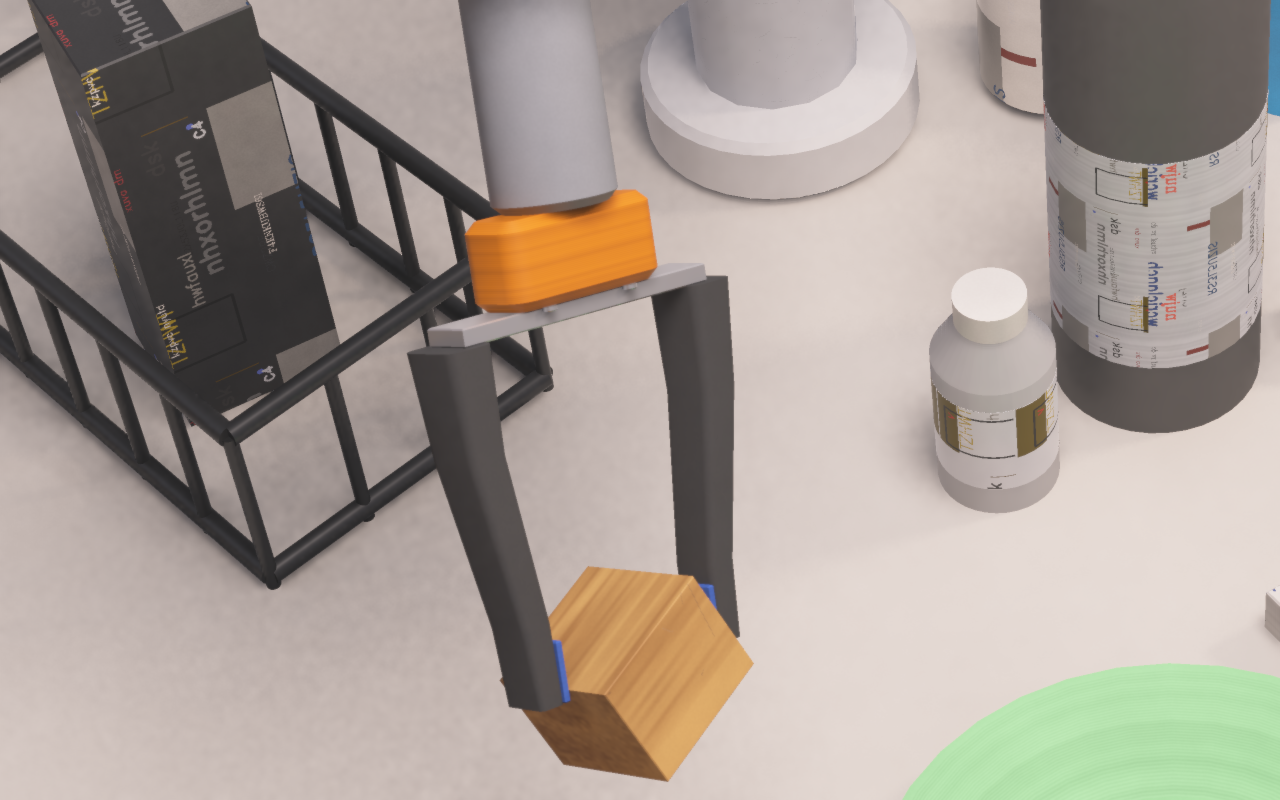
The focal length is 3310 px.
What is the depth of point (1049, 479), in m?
1.371
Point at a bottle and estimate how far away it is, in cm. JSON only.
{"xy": [994, 396], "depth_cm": 132.0}
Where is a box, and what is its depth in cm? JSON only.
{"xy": [192, 187], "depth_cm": 137.2}
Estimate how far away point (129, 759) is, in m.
1.336
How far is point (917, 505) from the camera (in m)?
1.380
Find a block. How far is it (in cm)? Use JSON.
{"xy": [638, 672], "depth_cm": 103.1}
